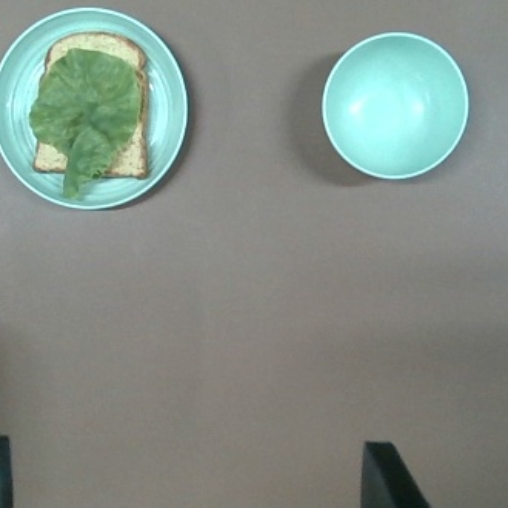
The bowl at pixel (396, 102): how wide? I'd estimate 13.4 cm.
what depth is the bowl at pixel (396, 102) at 59.6 cm.
